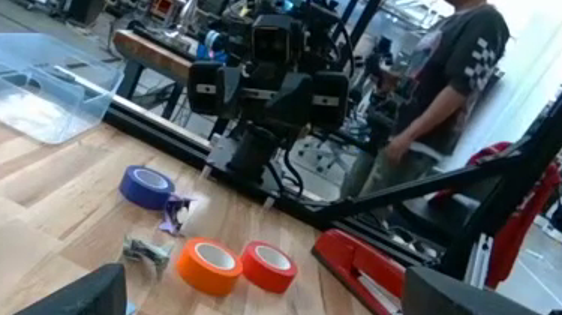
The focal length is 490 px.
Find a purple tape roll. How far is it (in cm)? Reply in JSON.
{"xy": [147, 186], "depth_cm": 55.4}
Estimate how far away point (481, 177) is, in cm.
74.0
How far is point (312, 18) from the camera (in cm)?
60.1
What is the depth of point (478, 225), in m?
0.764
